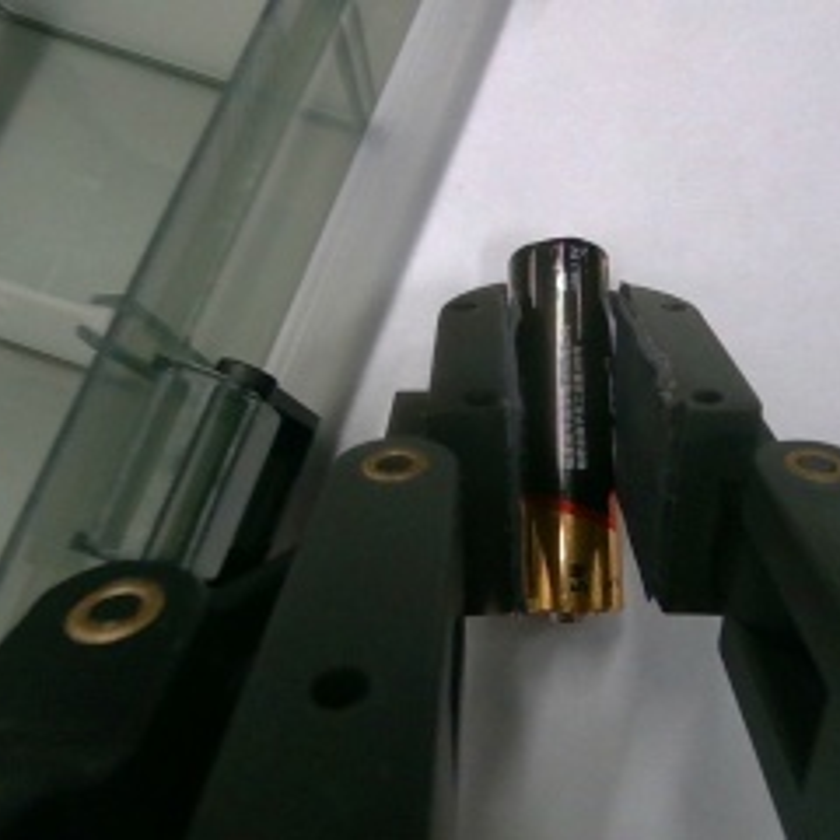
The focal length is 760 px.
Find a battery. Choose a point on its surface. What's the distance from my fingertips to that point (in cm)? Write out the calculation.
Where the fingertips would meet: pixel (551, 387), depth ≈ 10.8 cm
Battery: pixel (558, 271), depth ≈ 9.5 cm
Forward = object depth - fingertip depth = 9.5 - 10.8 = -1.3 cm
Right of the fingertips ≈ 0.0 cm
Down from the fingertips ≈ -1.4 cm
Distance = sqrt(forward^2 + right^2 + down^2) = sqrt((-1.3)^2 + 0.0^2 + (-1.4)^2) = 1.9 cm
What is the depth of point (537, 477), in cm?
9.0
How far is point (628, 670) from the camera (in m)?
0.104
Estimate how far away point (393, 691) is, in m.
0.051
